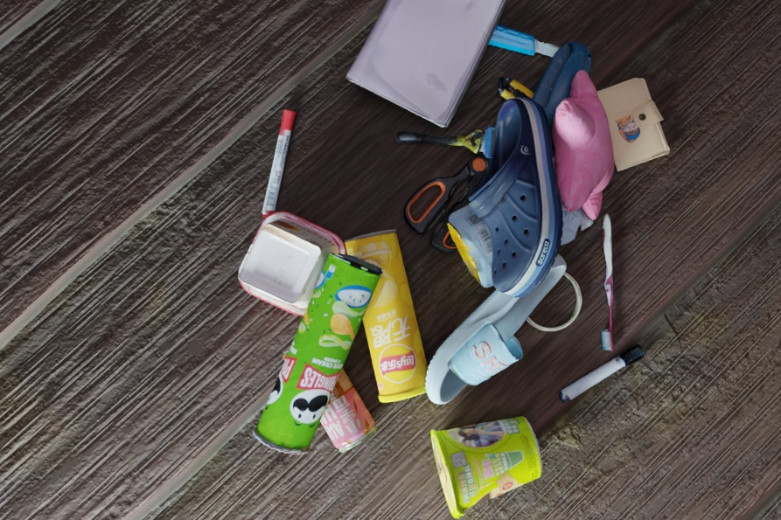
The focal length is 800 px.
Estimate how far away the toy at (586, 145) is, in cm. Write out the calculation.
Edges: (579, 70), (594, 220)
Real size across the line of sight ≈ 18.8 cm
Apparent size = √((594 - 579)² + (220 - 70)²) = 151 px
Distance = focal length · real size / apparent size = 800 · 18.8 / 151 = 99.6 cm
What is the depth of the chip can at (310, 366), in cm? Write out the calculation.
Edges: (354, 257), (277, 450)
Real size across the line of sight ≈ 25.0 cm
Apparent size = √((354 - 277)² + (450 - 257)²) = 208 px
Distance = focal length · real size / apparent size = 800 · 25.0 / 208 = 96.2 cm
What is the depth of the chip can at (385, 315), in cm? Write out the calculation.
Edges: (370, 234), (406, 399)
Real size across the line of sight ≈ 21.9 cm
Apparent size = √((406 - 370)² + (399 - 234)²) = 169 px
Distance = focal length · real size / apparent size = 800 · 21.9 / 169 = 103.7 cm
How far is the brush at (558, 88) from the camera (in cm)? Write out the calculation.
Edges: (584, 45), (540, 106)
Real size across the line of sight ≈ 10.0 cm
Apparent size = √((584 - 540)² + (106 - 45)²) = 75 px
Distance = focal length · real size / apparent size = 800 · 10.0 / 75 = 106.7 cm
